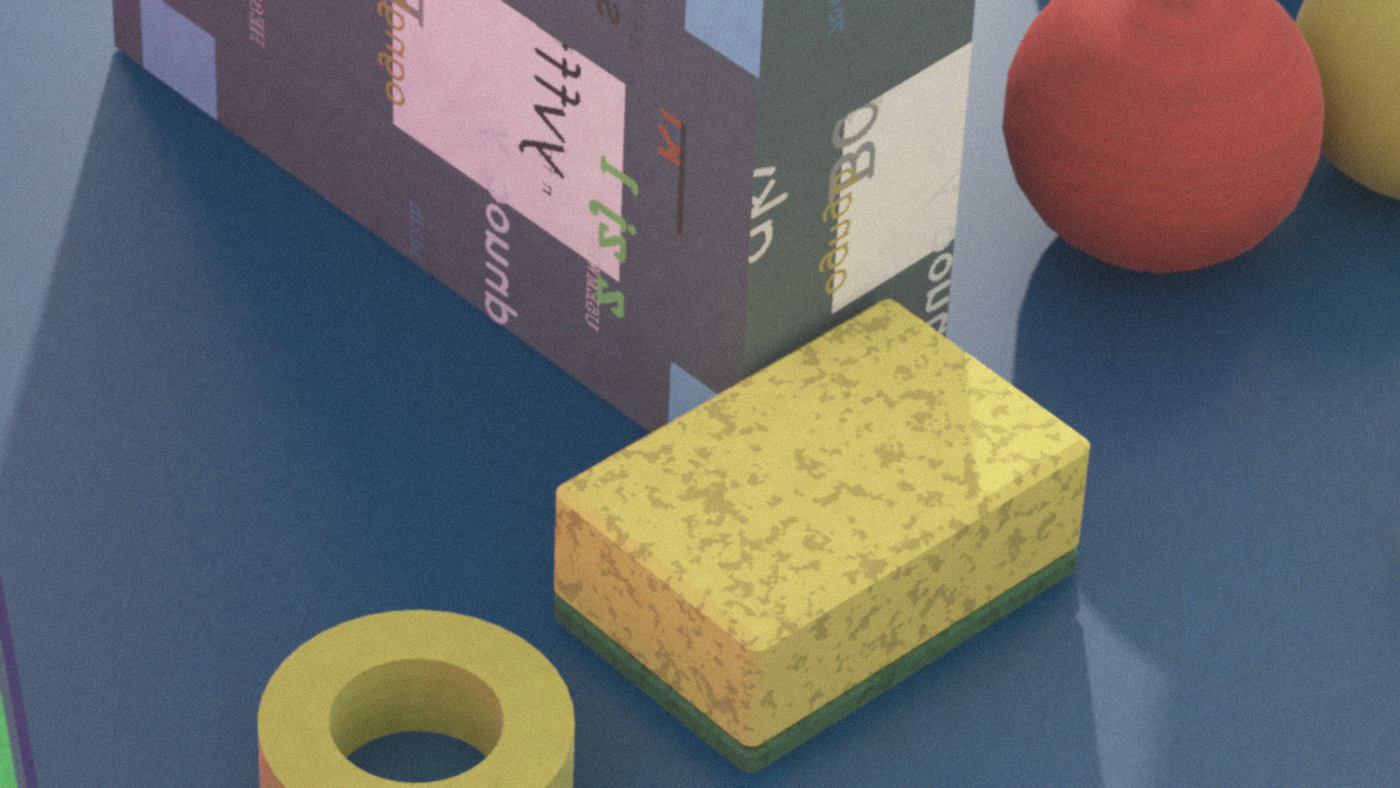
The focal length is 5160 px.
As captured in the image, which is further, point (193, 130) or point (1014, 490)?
point (193, 130)

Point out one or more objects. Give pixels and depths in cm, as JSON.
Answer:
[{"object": "sponge", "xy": [818, 533], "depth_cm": 95.9}]

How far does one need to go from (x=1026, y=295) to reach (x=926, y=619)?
115 mm

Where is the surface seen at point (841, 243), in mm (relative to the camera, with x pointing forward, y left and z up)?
(997, -27, 29)

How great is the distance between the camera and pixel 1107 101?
103.4 cm

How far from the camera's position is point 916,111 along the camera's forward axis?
39.07 inches

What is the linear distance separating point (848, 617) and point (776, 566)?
1.6 cm

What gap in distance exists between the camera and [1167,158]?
1033 millimetres

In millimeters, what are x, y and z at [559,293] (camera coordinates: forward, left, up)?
(1031, 28, 20)

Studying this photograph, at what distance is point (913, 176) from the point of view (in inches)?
39.52

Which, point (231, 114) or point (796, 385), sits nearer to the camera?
point (796, 385)

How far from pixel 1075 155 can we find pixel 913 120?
0.058 metres

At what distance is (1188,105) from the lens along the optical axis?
3.383ft

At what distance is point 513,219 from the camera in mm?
1031

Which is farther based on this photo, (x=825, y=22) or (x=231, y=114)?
(x=231, y=114)

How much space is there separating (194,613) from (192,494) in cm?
3.4

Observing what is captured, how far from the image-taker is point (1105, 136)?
1.035m

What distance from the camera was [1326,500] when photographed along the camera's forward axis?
3.355 feet
